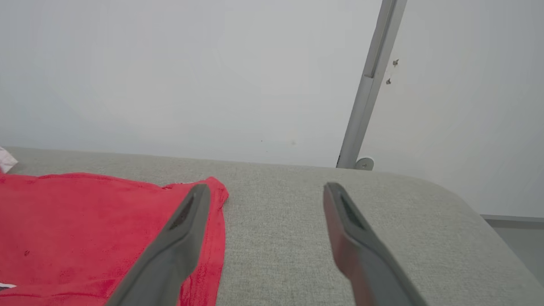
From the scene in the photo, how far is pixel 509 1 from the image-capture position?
51.7 cm

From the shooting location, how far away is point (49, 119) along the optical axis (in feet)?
1.71

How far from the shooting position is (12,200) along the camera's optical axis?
26.5 cm

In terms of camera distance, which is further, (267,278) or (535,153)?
(535,153)

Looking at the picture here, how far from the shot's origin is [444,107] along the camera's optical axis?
0.62 meters

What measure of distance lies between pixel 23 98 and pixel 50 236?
41.1cm

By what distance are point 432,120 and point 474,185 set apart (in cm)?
24.5

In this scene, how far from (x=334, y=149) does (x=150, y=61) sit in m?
0.41

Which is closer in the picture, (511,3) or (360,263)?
(360,263)

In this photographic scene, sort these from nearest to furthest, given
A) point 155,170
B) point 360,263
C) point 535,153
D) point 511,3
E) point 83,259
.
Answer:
1. point 360,263
2. point 83,259
3. point 155,170
4. point 511,3
5. point 535,153

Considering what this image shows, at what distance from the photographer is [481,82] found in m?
0.60

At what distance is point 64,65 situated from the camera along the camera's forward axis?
0.47 metres

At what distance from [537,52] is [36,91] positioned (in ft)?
3.27

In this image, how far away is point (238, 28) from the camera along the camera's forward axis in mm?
476

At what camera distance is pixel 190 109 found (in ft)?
1.79

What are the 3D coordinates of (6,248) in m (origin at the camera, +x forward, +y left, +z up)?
(0.227, 0.227, -0.083)

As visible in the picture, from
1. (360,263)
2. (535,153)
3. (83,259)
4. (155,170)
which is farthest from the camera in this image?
(535,153)

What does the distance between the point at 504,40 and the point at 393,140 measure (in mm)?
288

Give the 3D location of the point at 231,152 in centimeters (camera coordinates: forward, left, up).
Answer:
(60.7, 8.7, 0.2)

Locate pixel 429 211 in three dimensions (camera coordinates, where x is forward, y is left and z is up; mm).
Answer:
(368, -202, -75)

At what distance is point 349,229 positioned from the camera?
84 millimetres

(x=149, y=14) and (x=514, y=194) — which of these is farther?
(x=514, y=194)

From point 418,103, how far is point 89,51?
0.66 m
